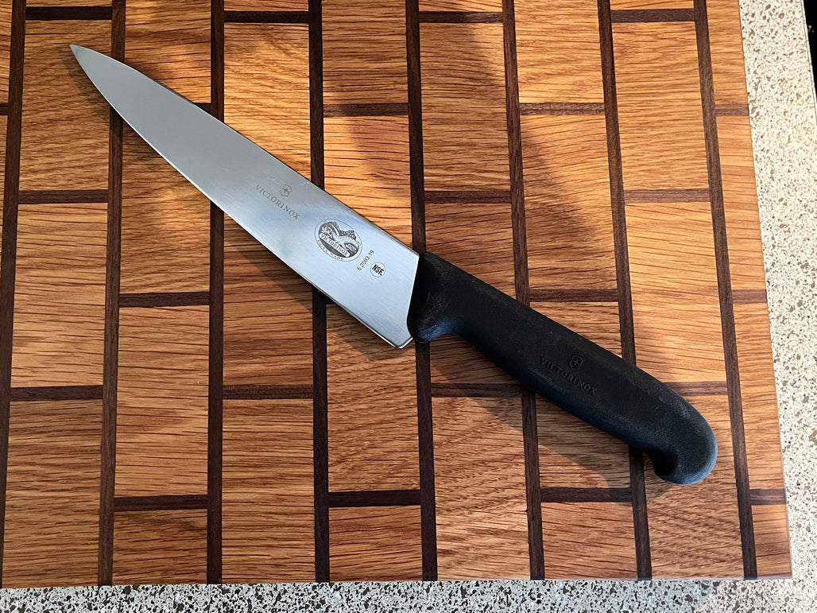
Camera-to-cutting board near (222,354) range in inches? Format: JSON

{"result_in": 17.5}

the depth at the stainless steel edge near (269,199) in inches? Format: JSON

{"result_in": 17.4}

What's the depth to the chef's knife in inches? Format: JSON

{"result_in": 17.0}

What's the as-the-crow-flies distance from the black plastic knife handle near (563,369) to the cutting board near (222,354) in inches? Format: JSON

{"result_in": 5.6}

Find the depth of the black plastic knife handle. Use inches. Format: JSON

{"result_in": 16.6}

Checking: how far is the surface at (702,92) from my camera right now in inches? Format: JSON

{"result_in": 18.4}

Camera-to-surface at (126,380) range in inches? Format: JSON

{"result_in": 17.4}

